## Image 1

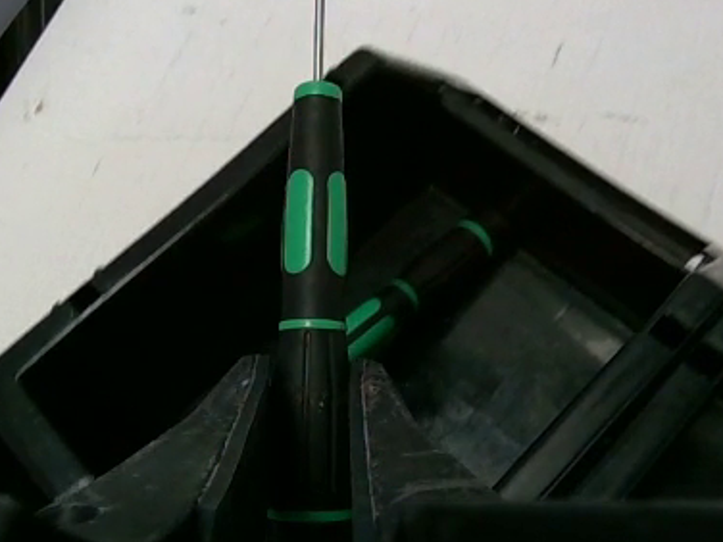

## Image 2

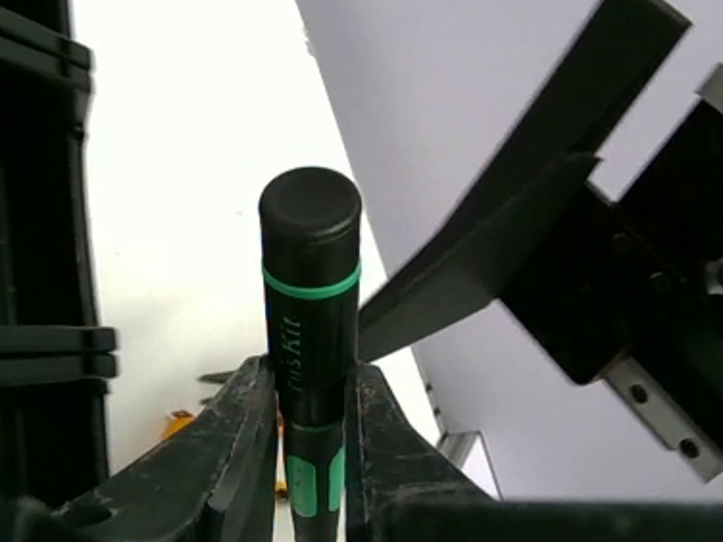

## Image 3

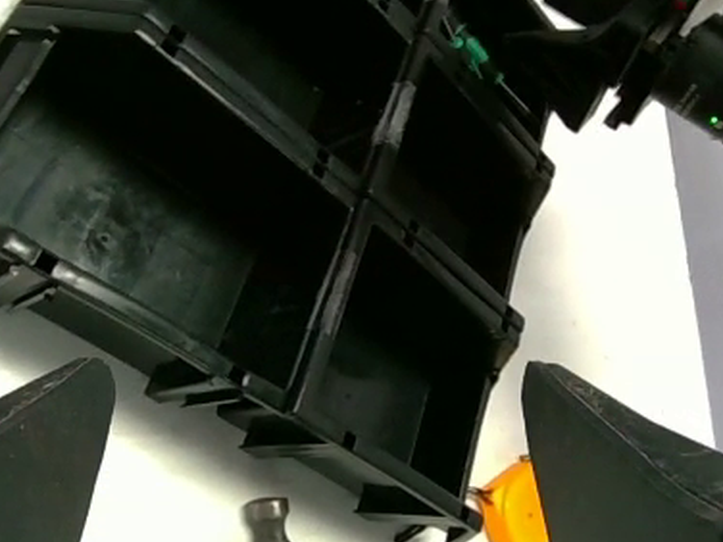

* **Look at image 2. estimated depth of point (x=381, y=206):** 791mm
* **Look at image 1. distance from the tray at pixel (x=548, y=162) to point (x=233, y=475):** 175mm
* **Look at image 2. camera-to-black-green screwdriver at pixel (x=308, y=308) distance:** 122mm
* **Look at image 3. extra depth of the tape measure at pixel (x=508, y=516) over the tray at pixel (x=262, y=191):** 117mm
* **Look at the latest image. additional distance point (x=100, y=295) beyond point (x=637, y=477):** 187mm
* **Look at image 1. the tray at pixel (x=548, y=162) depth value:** 236mm
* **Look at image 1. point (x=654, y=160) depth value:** 279mm
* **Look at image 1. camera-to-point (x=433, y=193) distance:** 282mm
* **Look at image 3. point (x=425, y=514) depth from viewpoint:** 390mm
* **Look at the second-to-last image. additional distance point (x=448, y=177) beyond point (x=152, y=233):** 304mm
